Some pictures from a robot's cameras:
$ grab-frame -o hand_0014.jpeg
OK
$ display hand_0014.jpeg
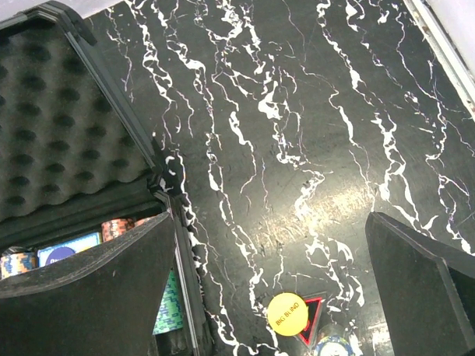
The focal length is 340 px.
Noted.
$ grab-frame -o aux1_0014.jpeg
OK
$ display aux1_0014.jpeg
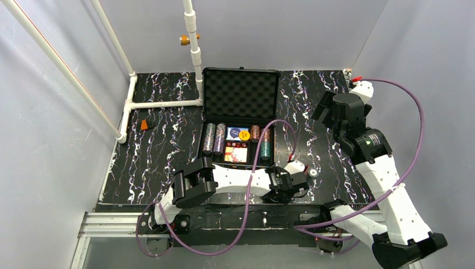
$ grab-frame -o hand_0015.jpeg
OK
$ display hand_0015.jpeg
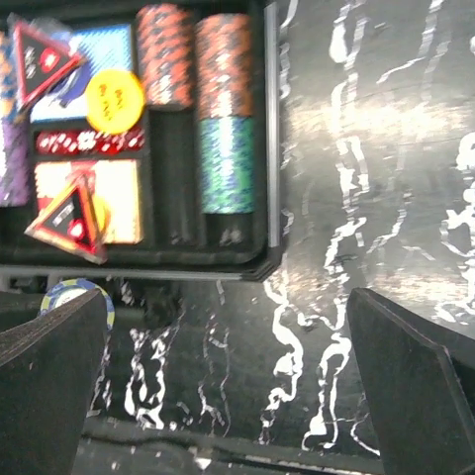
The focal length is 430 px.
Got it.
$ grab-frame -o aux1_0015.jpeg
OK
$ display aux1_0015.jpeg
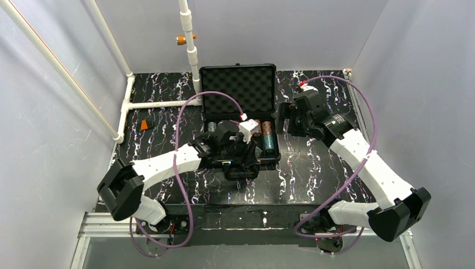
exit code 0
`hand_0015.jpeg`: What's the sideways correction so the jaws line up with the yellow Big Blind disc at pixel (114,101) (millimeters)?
Left 83 mm
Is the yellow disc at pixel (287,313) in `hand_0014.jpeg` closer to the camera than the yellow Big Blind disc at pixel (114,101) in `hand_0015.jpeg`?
No
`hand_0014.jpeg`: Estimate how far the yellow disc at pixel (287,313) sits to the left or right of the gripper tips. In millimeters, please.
Right 23 mm
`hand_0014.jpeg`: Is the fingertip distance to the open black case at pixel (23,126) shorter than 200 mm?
No
